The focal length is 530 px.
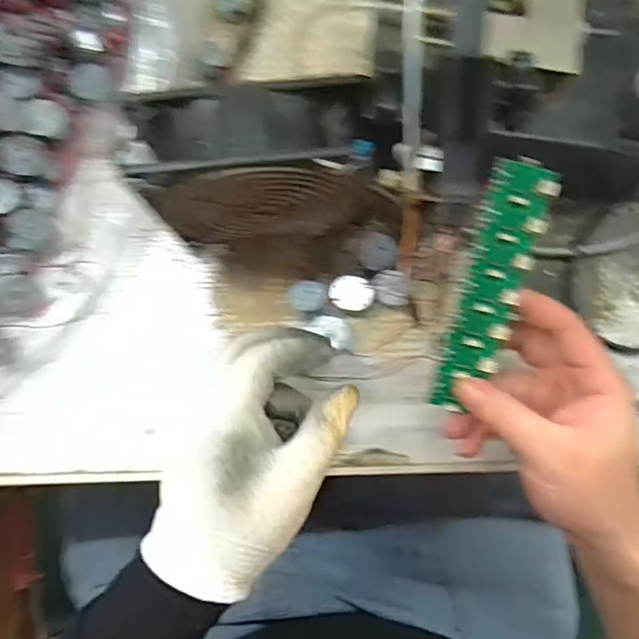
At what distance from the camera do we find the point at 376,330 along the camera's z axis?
0.346m

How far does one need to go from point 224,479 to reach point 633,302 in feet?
0.950

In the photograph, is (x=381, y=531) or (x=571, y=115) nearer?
(x=571, y=115)

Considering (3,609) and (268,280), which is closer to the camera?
(268,280)

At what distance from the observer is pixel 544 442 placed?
0.863 ft

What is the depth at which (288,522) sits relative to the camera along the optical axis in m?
0.262

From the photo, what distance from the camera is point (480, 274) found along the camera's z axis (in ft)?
0.933

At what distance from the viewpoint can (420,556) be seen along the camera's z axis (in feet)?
1.441

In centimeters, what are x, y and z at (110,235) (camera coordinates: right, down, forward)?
(-13.8, -5.6, 35.7)

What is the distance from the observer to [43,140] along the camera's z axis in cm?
34.5

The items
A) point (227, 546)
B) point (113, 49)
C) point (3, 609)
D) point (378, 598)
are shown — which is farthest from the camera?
point (3, 609)

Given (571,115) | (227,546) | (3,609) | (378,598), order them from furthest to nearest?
1. (3,609)
2. (378,598)
3. (571,115)
4. (227,546)

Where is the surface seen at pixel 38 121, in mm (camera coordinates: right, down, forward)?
(-176, -124, 339)

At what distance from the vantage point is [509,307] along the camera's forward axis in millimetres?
285

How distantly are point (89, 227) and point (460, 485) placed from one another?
34.9 cm

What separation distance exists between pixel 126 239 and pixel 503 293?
24.5 cm

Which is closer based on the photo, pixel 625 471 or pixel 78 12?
pixel 625 471

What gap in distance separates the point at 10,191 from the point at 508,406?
32.4 cm

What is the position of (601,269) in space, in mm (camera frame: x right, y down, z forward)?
(193, -34, 357)

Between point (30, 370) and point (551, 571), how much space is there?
0.403m

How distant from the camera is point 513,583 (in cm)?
41.2

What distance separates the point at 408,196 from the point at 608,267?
0.630 feet

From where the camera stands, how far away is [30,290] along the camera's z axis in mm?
350
